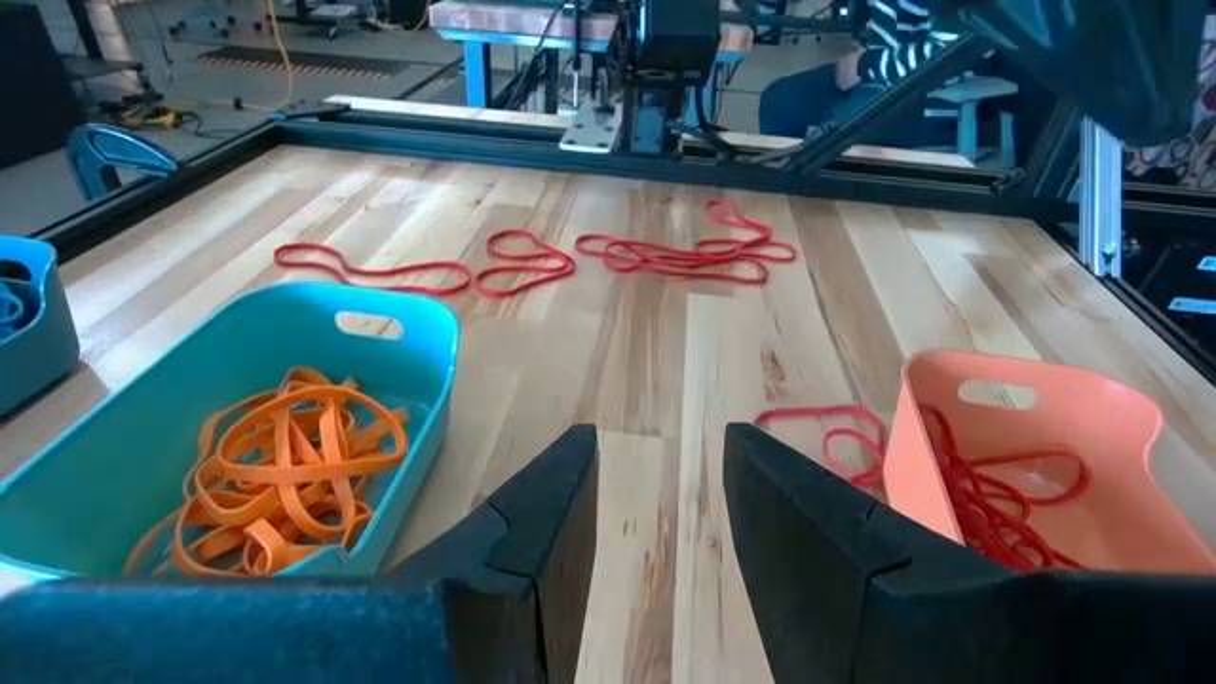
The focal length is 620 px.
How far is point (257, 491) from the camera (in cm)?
23.0
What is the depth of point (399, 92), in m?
3.935
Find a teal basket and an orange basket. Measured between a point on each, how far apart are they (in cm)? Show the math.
Teal basket: at (40, 350), depth ≈ 28.7 cm
Orange basket: at (1121, 529), depth ≈ 24.7 cm
Offset across the image ≈ 48.2 cm
Depth offset = 28.7 - 24.7 = 4.0 cm
Distance = √(offset across the image² + depth offset²) = √(48.2² + 4.0²) = 48.4 cm
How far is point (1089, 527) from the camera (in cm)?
26.0
